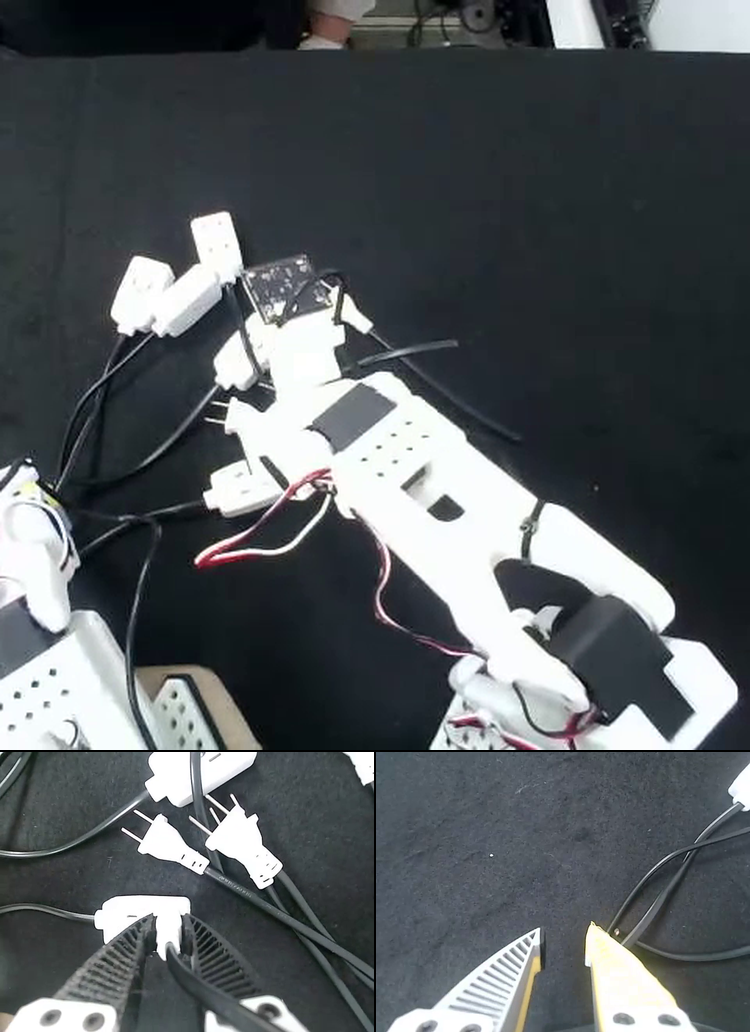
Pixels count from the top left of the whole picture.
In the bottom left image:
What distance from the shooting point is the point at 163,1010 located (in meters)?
0.17

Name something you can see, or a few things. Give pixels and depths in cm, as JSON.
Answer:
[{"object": "white socket block", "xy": [143, 910], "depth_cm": 14.1}]

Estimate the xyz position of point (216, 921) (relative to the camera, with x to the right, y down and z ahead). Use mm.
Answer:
(20, 20, 160)

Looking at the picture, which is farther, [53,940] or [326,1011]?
[53,940]

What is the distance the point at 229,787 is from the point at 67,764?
0.10 meters

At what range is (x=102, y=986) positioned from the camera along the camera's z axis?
8.6 centimetres

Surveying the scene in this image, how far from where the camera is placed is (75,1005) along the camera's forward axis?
76 mm

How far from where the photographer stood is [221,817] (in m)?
0.15

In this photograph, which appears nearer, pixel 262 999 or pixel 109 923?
pixel 262 999

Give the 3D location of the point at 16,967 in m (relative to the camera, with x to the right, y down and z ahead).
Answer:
(-0.120, 0.057, 0.192)

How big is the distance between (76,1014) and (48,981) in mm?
136

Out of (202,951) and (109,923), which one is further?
(109,923)

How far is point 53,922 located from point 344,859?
7.17 inches

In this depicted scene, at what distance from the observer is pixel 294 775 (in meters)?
0.14

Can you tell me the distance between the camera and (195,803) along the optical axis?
135 mm

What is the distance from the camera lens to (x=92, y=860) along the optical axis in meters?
0.17

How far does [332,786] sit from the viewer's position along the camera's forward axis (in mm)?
138

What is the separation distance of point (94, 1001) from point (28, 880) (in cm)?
13.2
